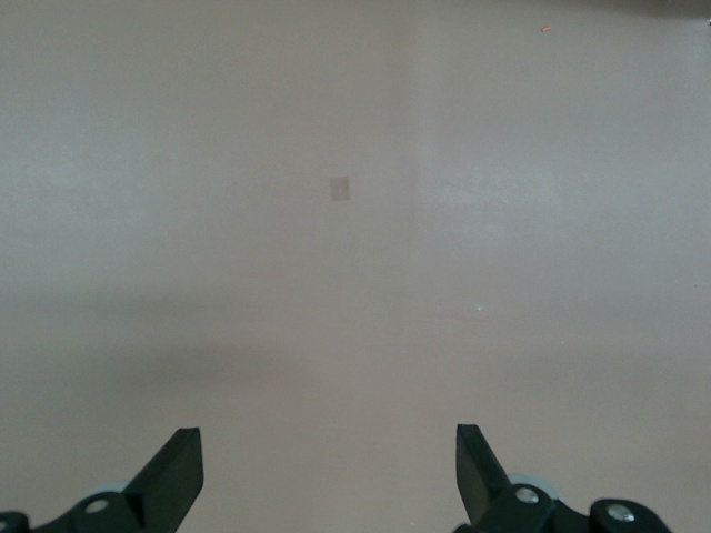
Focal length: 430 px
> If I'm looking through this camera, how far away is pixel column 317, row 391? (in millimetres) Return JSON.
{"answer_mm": 577}
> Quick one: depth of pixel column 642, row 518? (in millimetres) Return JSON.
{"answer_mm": 92}
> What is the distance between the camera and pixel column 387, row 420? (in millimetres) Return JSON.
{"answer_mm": 587}
